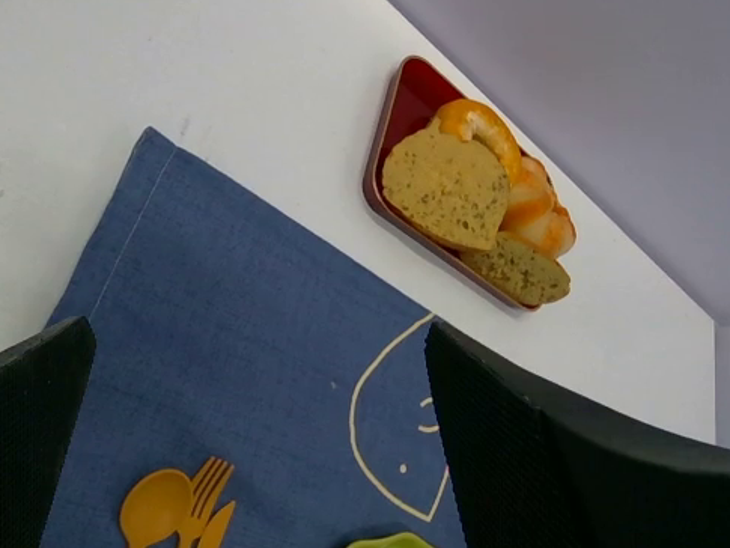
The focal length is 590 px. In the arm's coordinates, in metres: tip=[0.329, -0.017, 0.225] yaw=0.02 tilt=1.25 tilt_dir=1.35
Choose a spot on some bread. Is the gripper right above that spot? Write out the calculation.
Bread: pixel (447, 184)
Spot straight below the gripper: (46, 382)
Error right in the picture ≈ 0.285 m
Error up in the picture ≈ 0.172 m
Picture right, in the arm's axes = (cos(yaw), sin(yaw)) = (cos(0.02), sin(0.02)) = (1.000, 0.020)
Picture up, in the arm's axes = (-sin(yaw), cos(yaw)) = (-0.020, 1.000)
Move = error right × picture right + error up × picture up = 0.285 × (1.000, 0.020) + 0.172 × (-0.020, 1.000) = (0.282, 0.178) m
Goal = tip + move = (0.329, -0.017) + (0.282, 0.178) = (0.611, 0.161) m
Length of the move = √(0.282² + 0.178²) = 0.333 m
Lined up (within 0.02 m)? 0.333 ≥ 0.02, so no
